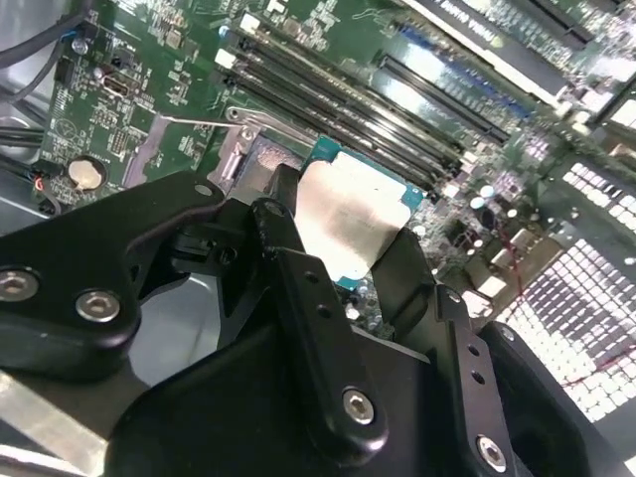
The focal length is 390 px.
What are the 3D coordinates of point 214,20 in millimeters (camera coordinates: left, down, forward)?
(54, -114, 206)

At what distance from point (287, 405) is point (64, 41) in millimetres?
237

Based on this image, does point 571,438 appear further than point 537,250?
No

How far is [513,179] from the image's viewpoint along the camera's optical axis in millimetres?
254

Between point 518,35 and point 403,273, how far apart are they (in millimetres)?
161

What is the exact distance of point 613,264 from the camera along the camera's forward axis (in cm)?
20.8

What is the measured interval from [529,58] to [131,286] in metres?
0.162

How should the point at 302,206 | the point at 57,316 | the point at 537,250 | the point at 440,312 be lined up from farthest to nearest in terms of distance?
the point at 537,250, the point at 302,206, the point at 440,312, the point at 57,316

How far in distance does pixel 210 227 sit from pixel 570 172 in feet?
0.746

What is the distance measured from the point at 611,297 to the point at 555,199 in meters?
0.076

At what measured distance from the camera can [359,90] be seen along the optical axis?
0.224 m

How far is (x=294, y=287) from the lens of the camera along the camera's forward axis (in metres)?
0.080

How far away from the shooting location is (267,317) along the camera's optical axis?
0.087 m

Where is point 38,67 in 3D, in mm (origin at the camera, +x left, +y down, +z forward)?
(165, -100, 230)

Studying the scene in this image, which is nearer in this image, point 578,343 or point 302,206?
point 302,206

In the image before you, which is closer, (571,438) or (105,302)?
(105,302)

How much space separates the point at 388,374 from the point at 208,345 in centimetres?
19.0

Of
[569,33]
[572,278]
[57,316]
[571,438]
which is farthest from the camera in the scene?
[572,278]

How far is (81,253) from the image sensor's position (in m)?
0.068

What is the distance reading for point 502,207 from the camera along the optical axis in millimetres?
263

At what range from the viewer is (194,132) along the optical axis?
0.237m

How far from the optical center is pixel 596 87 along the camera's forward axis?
0.732 feet

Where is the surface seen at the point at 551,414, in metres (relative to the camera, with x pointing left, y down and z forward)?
(-0.055, 0.042, 0.091)
